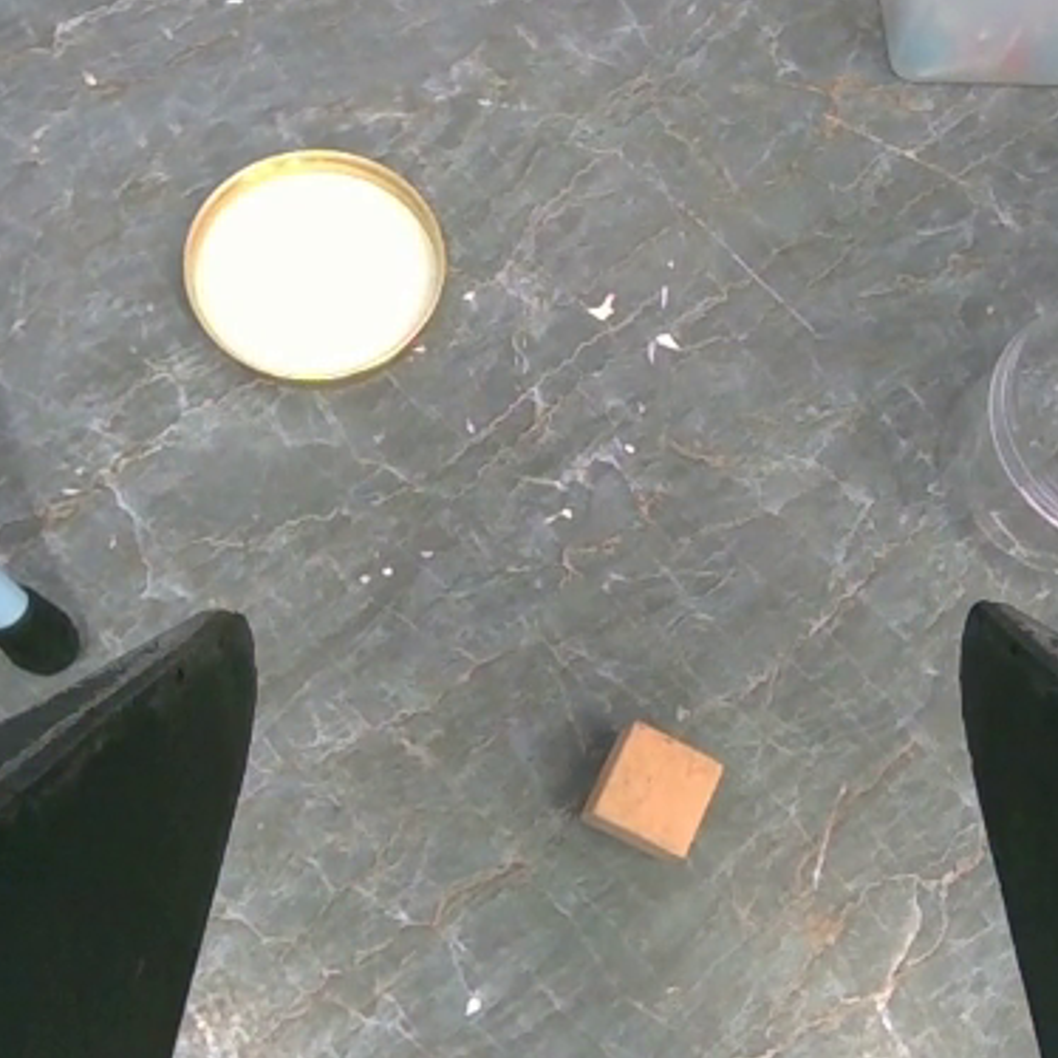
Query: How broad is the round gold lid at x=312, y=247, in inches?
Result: 3.4 in
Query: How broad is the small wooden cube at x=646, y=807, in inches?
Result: 1.3 in
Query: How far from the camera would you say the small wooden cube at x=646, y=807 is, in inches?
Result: 13.8 in
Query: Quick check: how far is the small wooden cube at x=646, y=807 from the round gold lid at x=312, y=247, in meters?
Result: 0.218 m
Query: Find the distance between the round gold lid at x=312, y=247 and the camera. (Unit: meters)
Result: 0.418 m
